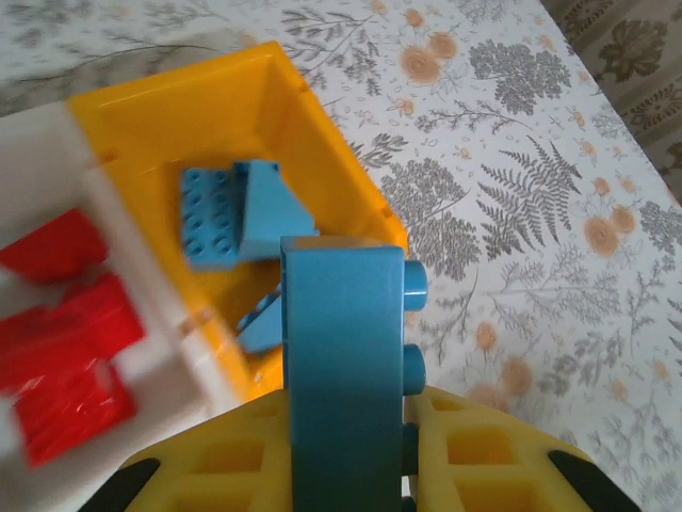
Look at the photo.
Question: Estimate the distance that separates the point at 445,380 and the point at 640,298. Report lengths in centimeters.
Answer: 23.1 cm.

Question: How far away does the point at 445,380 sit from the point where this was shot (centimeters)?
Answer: 30.3 cm.

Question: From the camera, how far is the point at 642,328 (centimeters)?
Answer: 38.0 cm.

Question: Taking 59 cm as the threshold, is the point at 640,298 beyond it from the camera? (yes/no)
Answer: No.

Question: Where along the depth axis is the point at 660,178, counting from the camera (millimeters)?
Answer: 452 mm.

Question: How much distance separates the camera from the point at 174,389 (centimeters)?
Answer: 24.2 cm.

